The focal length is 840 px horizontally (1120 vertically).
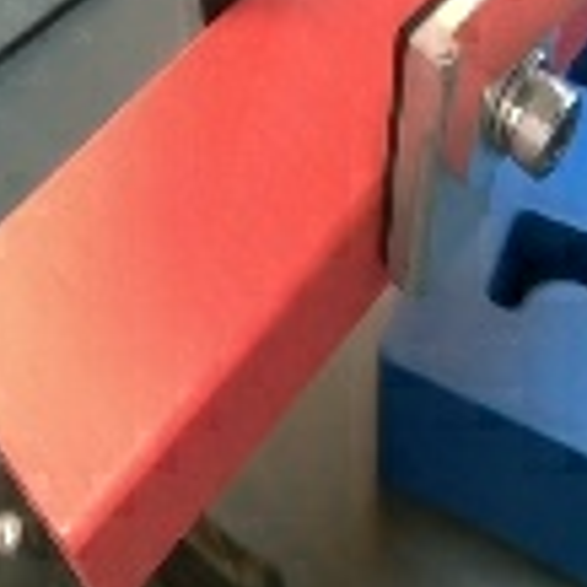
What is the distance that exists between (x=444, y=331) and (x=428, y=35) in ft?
0.429

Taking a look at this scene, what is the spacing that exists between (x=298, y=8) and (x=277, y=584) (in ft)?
0.301

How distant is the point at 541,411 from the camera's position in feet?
0.728

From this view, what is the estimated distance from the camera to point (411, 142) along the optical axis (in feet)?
0.404

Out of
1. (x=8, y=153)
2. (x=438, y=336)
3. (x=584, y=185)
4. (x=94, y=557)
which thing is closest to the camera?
(x=94, y=557)

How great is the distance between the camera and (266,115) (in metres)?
0.139

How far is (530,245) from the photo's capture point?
0.266 metres

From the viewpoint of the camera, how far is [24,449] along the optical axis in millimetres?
117

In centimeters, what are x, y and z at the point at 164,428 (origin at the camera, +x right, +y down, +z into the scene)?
(-1.8, 1.4, 11.9)

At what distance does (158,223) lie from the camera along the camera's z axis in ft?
0.432

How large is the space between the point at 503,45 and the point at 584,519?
0.140 m

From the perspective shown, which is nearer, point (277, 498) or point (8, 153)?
point (277, 498)

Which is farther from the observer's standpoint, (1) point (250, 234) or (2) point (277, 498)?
(2) point (277, 498)

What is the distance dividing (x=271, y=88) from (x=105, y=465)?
0.181ft

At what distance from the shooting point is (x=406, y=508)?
267 millimetres

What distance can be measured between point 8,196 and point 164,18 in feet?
0.343

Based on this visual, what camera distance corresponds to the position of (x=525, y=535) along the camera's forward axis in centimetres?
25.0

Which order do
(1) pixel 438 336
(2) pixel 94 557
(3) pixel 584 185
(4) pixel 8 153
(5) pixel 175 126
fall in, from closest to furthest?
(2) pixel 94 557 < (5) pixel 175 126 < (1) pixel 438 336 < (3) pixel 584 185 < (4) pixel 8 153

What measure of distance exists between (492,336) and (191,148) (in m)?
0.125

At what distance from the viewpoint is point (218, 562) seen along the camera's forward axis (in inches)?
7.50

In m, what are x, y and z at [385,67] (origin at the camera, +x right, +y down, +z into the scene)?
(0.015, -0.029, 0.142)

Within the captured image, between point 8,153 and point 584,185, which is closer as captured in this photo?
point 584,185

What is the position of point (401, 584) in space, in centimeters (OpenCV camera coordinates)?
(3.3, 6.6, 25.5)
